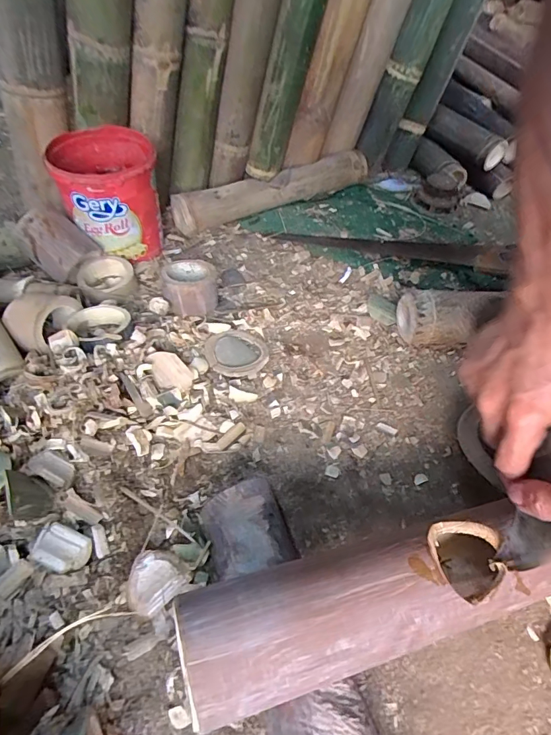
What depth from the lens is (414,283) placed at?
692mm

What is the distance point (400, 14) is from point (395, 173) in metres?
0.290

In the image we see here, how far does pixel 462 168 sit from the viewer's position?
87.7cm

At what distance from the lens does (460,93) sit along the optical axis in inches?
37.43

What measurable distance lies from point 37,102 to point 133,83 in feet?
0.435

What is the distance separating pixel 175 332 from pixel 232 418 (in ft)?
0.461

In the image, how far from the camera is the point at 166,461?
0.466m

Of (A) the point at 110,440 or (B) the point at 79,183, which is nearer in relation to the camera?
(A) the point at 110,440

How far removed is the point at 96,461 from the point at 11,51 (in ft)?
1.621

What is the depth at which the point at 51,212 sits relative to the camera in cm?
56.5

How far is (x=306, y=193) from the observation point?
811 mm

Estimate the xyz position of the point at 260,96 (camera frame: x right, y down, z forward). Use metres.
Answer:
(-0.026, -0.469, 0.735)

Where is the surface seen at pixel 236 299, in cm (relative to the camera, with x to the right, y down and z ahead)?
(-5.8, -10.0, 62.7)

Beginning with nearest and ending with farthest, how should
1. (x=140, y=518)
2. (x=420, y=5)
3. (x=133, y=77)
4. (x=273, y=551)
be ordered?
(x=273, y=551) < (x=140, y=518) < (x=133, y=77) < (x=420, y=5)

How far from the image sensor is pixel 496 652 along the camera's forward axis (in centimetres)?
36.8

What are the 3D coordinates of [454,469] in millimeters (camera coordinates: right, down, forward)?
(202, 115, 479)

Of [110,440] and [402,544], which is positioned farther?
[110,440]

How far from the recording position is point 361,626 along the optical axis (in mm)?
274

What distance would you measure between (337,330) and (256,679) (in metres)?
0.443

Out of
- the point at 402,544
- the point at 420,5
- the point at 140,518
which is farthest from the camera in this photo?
the point at 420,5

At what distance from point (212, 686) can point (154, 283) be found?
1.732 ft

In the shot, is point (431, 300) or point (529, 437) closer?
point (529, 437)

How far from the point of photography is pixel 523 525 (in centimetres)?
30.7
